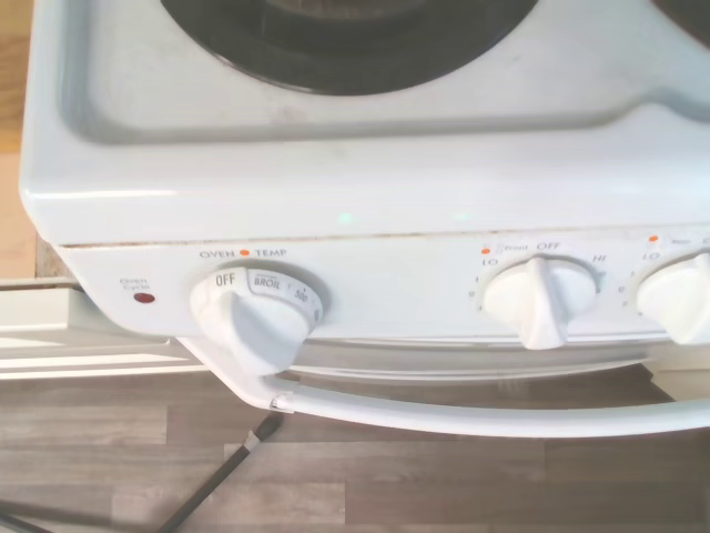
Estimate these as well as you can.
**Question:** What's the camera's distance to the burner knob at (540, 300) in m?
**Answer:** 0.303

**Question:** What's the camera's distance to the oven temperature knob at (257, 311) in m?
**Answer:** 0.323

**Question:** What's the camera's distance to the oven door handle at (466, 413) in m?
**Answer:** 0.399

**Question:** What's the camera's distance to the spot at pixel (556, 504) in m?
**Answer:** 1.146

